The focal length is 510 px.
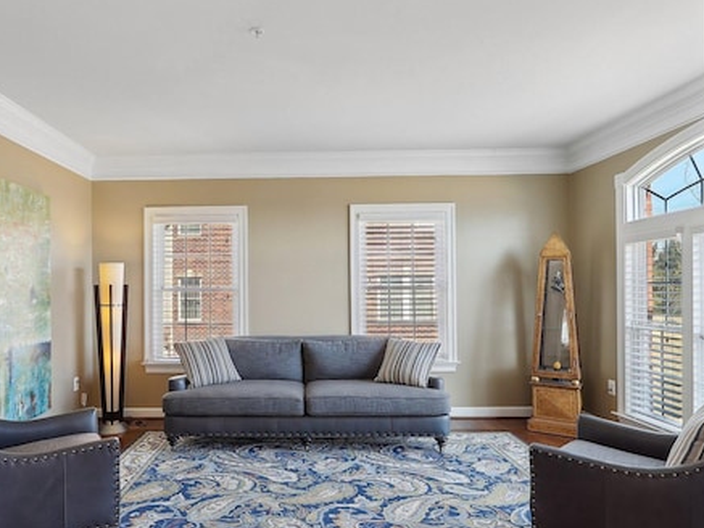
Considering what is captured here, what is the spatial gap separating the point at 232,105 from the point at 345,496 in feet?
9.23

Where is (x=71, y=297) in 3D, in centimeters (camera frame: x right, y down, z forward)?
(-266, 31, 455)

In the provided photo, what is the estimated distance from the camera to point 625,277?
182 inches

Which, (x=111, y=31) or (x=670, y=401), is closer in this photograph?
(x=111, y=31)

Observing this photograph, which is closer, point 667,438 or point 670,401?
point 667,438

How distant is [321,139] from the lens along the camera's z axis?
15.5 ft

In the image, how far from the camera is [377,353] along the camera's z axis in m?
4.74

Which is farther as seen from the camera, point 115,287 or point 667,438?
point 115,287

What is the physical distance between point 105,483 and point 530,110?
389 cm

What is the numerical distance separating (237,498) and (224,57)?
266 cm

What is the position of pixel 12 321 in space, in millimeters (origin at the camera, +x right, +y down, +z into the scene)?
(-2471, 414, 3424)

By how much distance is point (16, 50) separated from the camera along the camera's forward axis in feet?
8.87

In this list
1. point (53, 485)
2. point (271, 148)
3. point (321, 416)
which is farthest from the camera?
point (271, 148)

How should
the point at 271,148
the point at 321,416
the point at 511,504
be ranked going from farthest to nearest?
the point at 271,148
the point at 321,416
the point at 511,504

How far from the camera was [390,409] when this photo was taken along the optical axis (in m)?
4.04

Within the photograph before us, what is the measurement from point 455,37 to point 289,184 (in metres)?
2.68

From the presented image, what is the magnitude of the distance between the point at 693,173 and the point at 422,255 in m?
2.26

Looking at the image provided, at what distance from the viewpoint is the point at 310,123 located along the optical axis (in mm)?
4241

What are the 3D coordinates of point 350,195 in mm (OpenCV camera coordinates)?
(-39, -697, 5307)

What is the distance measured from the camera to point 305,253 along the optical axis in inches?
207

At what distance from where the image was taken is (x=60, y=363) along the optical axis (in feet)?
14.1

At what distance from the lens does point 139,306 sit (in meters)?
5.09

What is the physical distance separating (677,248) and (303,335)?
3118 mm
